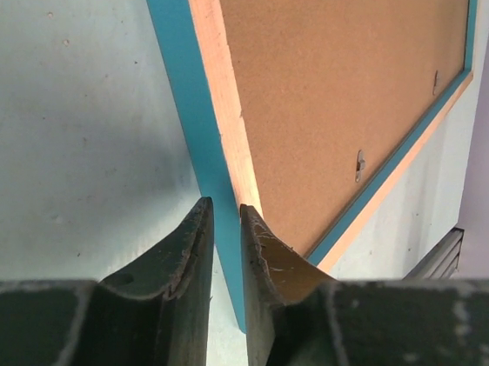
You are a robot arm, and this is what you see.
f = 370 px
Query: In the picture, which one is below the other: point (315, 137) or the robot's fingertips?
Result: the robot's fingertips
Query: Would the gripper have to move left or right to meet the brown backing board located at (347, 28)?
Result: right
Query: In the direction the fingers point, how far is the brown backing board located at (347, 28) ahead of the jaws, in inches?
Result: roughly 5.1 in
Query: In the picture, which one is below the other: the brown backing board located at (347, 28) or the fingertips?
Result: the fingertips
